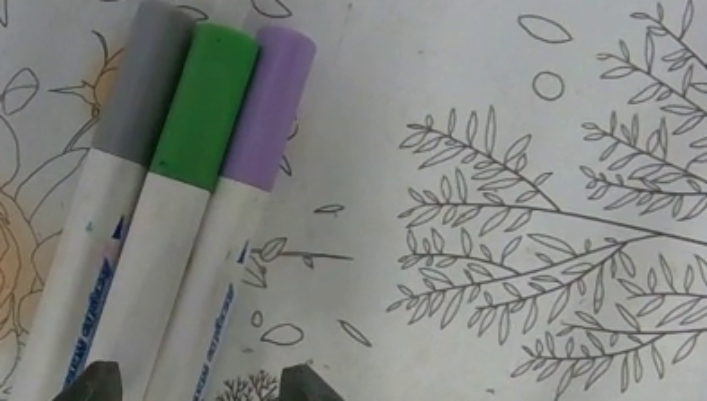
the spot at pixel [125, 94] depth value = 148 millimeters
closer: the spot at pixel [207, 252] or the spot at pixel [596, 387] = the spot at pixel [207, 252]
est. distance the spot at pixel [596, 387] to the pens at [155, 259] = 98 millimeters
